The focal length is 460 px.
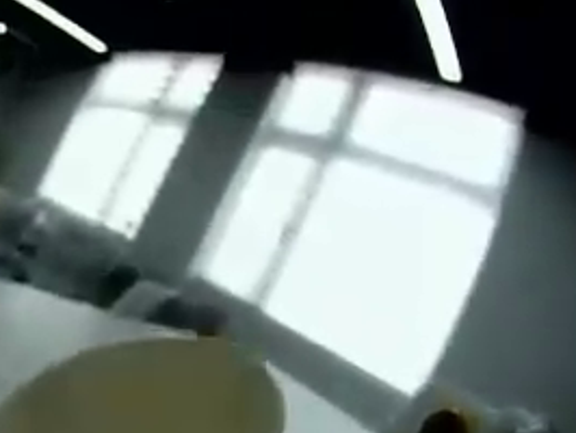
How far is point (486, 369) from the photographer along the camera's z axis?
6.855 ft

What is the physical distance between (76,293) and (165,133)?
1.671 meters

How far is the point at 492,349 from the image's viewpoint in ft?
6.926

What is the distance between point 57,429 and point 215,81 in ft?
12.275

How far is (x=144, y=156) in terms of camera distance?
371.5cm

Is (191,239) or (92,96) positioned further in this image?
(92,96)

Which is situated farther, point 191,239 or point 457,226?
point 191,239

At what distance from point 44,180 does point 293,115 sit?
2765 millimetres

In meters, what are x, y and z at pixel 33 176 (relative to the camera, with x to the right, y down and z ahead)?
(-2.664, -0.525, 4.405)

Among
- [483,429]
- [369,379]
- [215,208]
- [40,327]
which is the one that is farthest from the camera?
[215,208]

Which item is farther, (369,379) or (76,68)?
(76,68)

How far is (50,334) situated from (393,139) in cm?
237.2

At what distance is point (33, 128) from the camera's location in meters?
4.718

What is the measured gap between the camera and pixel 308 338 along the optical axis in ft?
8.425

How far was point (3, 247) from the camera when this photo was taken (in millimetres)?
2425

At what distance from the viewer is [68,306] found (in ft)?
3.891

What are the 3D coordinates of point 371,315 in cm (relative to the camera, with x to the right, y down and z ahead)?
(46.8, 51.0, 246.2)

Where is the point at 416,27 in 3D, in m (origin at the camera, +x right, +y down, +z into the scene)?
(0.951, -1.304, 2.907)

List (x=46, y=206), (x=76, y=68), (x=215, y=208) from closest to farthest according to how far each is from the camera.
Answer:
(x=215, y=208)
(x=46, y=206)
(x=76, y=68)

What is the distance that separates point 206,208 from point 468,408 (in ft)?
10.135

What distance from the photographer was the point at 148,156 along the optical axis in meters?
3.679

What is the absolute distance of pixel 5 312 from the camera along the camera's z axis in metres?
0.835

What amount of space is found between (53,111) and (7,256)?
280.9 centimetres
